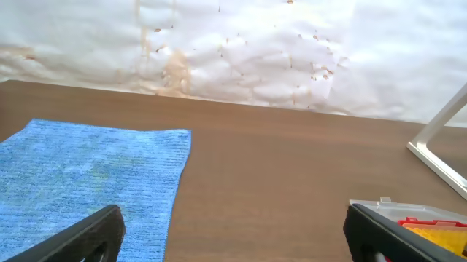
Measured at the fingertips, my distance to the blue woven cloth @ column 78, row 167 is 34 centimetres.
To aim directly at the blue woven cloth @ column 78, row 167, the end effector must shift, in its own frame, down.
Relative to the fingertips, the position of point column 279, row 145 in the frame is higher.
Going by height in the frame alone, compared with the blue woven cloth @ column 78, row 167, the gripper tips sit lower.
